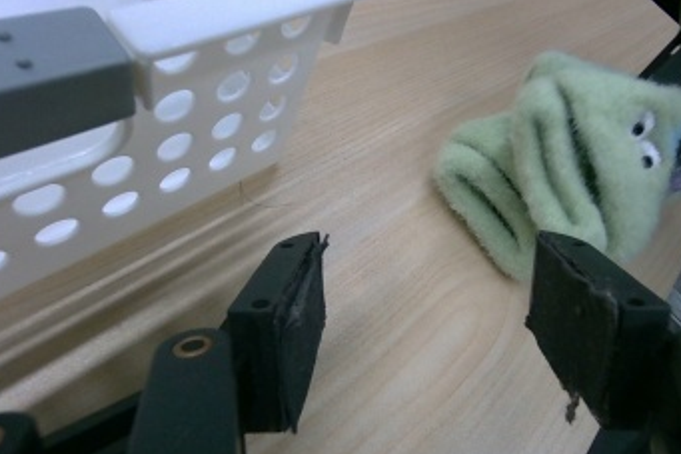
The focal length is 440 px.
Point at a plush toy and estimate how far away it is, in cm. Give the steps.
Location: (558, 167)
Endpoints: (518, 92), (648, 239)
Apparent span = √((648 - 518)² + (239 - 92)²) = 196 px
Physical span ≈ 6.9 cm
Depth = focal length · physical span / apparent span = 440 · 6.9 / 196 = 15.5 cm
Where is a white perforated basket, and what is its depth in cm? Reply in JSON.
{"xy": [196, 125], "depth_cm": 10.6}
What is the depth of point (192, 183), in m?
0.128
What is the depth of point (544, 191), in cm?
15.3
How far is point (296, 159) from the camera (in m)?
0.167
